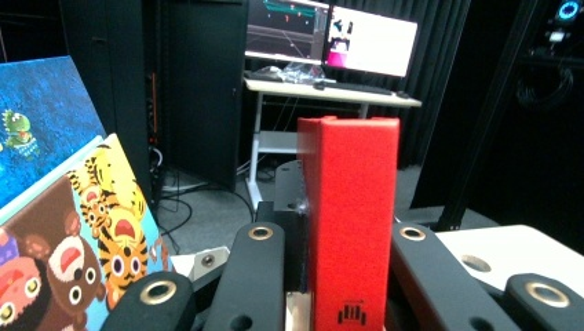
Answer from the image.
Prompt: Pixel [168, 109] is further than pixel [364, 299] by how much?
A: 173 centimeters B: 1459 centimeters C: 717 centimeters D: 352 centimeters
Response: A: 173 centimeters

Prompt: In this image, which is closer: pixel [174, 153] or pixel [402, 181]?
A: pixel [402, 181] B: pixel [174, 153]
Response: B: pixel [174, 153]

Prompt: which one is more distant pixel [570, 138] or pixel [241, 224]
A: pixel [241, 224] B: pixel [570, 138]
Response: A: pixel [241, 224]

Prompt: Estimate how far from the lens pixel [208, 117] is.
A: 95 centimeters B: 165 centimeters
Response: B: 165 centimeters

